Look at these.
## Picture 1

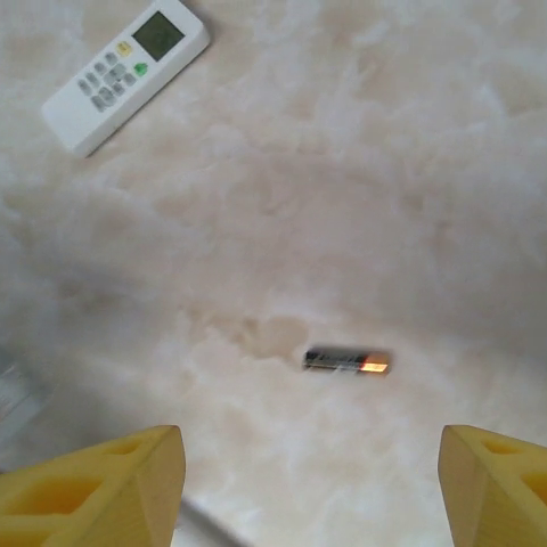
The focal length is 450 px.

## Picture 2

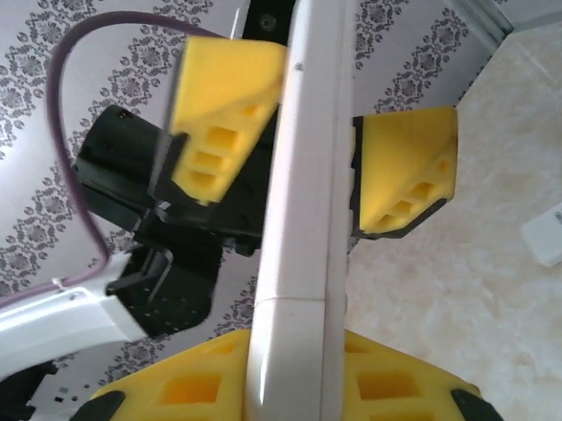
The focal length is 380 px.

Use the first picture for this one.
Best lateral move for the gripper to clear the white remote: right.
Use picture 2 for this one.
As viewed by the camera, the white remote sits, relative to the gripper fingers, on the right.
